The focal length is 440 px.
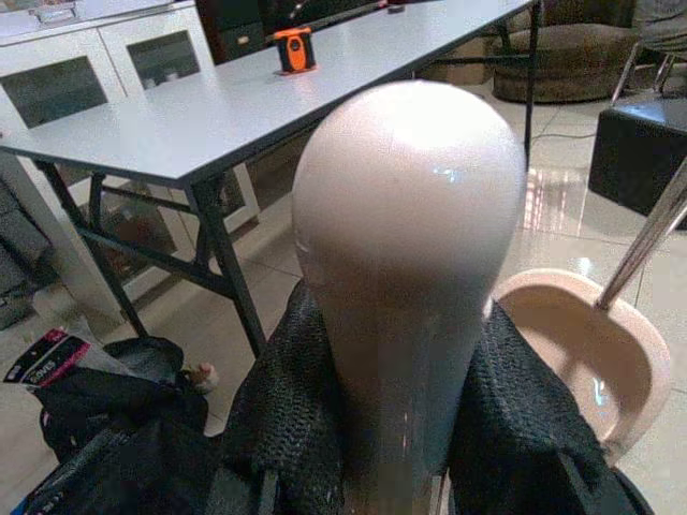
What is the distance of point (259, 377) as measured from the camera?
0.207ft

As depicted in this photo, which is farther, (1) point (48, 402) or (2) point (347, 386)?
(1) point (48, 402)

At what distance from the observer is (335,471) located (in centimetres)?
5.8

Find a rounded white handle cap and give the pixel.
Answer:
[408,246]

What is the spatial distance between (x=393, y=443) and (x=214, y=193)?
0.543m

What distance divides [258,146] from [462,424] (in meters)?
0.562

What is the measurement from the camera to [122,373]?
84.2 cm

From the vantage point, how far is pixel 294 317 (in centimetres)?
6.8

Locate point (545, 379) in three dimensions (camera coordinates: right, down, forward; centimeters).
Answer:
(2.8, 1.7, 6.2)

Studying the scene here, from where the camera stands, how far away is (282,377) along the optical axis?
0.201 feet

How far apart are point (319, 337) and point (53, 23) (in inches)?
58.78

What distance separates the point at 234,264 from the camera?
2.172ft

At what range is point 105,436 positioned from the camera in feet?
2.494

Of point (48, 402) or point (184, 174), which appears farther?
point (48, 402)

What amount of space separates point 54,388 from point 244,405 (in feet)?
3.051

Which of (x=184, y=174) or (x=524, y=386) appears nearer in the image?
(x=524, y=386)

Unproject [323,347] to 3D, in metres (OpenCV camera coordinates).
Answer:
(-0.003, 0.013, 0.064)

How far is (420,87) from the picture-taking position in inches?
2.37
